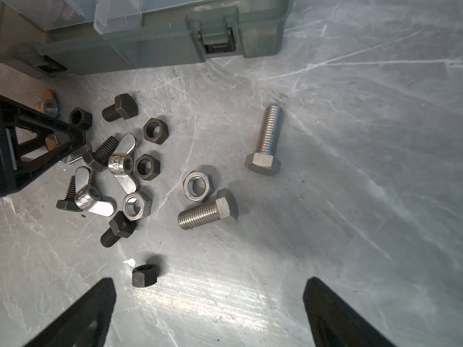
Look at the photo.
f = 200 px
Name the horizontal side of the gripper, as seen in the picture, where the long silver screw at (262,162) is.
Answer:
right
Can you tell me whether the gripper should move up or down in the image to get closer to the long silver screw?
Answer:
up
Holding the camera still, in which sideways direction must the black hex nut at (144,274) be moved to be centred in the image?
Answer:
right
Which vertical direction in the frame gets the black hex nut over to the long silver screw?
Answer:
up
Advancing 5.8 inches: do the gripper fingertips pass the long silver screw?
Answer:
yes
